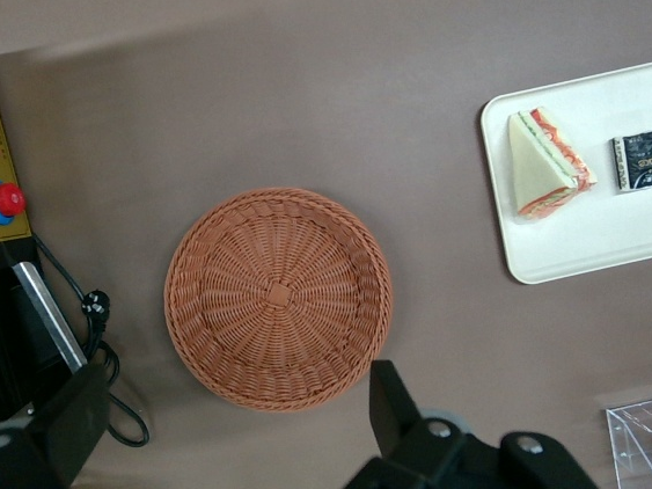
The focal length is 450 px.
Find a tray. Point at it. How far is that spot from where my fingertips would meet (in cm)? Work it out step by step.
Where the fingertips would meet: pixel (265, 360), depth ≈ 16.3 cm
Tray: pixel (585, 247), depth ≈ 62.8 cm
Ahead = object depth − fingertip depth = 62.8 − 16.3 = 46.5 cm
Right of the fingertips ≈ 41.6 cm
Down from the fingertips ≈ -1.0 cm
Straight-line distance = √(ahead² + right² + down²) = √(46.5² + 41.6² + (-1.0)²) = 62.4 cm
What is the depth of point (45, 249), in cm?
61.6
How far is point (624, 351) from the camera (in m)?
0.64
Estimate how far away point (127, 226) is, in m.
0.62
